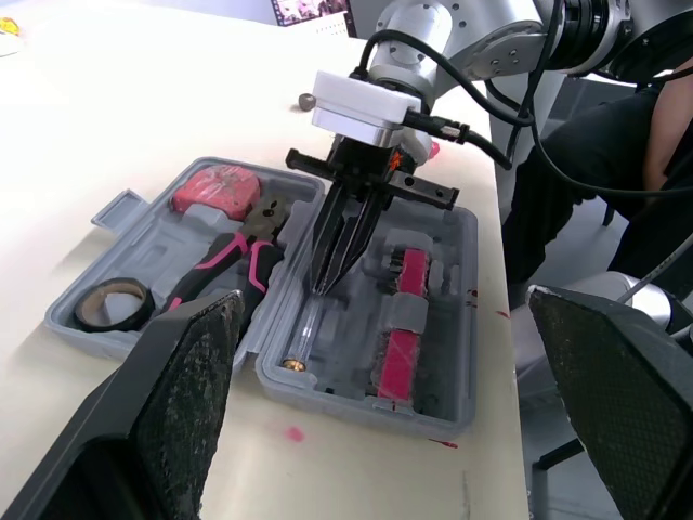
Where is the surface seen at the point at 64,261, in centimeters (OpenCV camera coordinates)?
(-20.2, 0.0, 29.7)

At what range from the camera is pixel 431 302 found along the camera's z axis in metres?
0.276

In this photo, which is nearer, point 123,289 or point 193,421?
point 193,421

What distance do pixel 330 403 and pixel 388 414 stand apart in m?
0.030

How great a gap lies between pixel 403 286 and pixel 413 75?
13.0cm

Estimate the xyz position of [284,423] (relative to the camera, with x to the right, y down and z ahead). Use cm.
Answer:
(-3.5, 8.6, 22.6)

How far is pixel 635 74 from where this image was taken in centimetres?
31.9

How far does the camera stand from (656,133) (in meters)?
0.783

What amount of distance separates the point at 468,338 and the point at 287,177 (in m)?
0.203

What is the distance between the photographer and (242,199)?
0.339 metres

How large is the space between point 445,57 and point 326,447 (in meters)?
0.234

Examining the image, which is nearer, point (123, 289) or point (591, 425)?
point (591, 425)

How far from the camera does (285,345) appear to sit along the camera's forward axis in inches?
9.71

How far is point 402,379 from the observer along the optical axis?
228mm

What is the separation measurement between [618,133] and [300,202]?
819 mm

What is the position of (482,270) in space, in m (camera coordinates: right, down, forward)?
(0.099, 0.007, 0.321)

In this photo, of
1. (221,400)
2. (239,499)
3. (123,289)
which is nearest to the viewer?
(221,400)

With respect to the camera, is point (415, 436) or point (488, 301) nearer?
point (415, 436)

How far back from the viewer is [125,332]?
25.0 centimetres

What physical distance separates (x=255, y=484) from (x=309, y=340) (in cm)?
8.1

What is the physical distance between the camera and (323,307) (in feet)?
0.898

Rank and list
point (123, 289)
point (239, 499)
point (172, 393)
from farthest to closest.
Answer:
point (123, 289), point (239, 499), point (172, 393)

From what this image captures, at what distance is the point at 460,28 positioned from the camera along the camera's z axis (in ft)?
0.879
